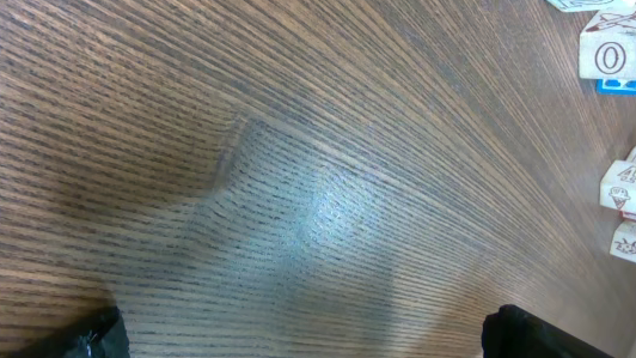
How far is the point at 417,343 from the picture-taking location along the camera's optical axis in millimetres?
194

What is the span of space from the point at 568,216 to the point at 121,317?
300 millimetres

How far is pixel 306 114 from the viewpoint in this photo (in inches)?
4.52

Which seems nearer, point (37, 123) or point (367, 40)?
point (37, 123)

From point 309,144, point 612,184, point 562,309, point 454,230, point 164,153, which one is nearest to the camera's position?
point 164,153

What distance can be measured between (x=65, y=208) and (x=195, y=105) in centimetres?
3.7

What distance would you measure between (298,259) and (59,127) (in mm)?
78

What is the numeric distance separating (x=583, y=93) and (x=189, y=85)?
0.25 metres

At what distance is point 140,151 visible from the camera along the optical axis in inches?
3.47

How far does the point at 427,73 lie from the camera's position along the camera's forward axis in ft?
0.47

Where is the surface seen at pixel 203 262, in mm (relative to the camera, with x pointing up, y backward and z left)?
(-23, -106, 32)

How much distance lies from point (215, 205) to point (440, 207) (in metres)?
0.11

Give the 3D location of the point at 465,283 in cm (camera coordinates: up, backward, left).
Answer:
(-5.6, -21.0, -8.0)

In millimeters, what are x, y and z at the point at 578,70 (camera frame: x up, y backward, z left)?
(63, -227, -150)

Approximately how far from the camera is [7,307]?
0.08 metres

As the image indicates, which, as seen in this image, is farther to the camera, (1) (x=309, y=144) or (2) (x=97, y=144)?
(1) (x=309, y=144)

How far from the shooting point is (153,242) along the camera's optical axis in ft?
0.31

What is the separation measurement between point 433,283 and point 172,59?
15.4 centimetres

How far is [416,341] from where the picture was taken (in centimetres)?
19.3

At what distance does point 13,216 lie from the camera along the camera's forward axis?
0.250 feet

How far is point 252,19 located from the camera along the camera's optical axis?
97 mm

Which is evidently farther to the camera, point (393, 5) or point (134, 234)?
point (393, 5)

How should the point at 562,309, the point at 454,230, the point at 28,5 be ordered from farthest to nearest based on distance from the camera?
the point at 562,309 > the point at 454,230 > the point at 28,5
